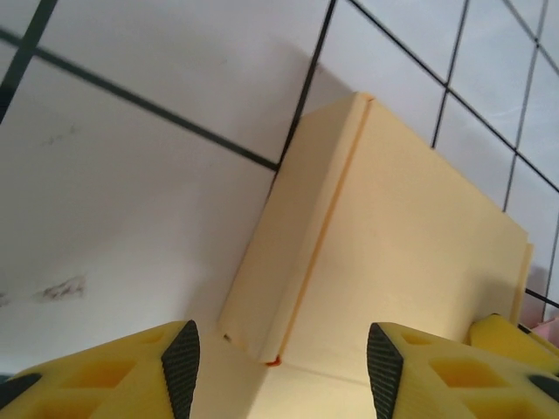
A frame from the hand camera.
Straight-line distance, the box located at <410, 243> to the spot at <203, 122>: 9.9 cm.
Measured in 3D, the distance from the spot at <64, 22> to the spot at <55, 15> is 0.3 cm.
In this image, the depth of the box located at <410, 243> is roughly 14.5 cm.
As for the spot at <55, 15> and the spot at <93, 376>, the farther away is the spot at <55, 15>.
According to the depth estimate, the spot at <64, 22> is 11.2 cm from the camera.
